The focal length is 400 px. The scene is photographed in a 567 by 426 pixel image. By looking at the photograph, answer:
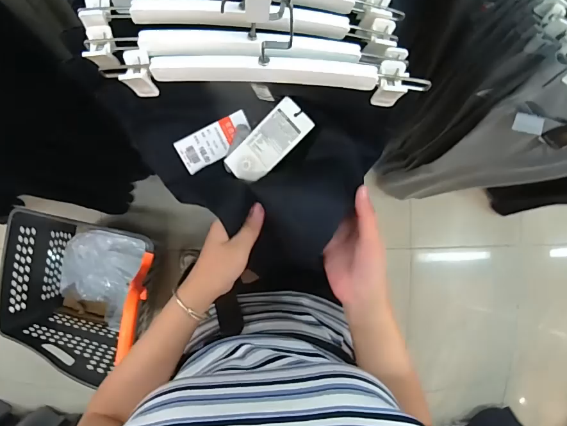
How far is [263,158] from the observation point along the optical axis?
439 mm

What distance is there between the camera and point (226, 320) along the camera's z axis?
1.518 ft

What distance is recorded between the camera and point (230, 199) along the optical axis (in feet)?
1.247

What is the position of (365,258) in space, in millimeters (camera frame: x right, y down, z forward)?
(83, 45, 391)

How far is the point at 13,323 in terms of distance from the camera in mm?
913

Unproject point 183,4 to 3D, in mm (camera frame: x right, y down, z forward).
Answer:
(-77, -182, 302)

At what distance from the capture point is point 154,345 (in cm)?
38.6

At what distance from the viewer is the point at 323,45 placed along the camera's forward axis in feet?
1.099

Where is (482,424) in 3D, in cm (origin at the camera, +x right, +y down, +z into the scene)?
(98.5, 92.6, 147.6)

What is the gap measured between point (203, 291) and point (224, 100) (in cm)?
20.3

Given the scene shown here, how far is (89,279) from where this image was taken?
4.161 feet

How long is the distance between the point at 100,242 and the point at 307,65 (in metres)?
1.177

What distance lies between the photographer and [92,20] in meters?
0.300

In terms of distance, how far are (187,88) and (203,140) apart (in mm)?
84

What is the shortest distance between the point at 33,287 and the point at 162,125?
3.150 ft

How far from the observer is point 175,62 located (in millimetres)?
313
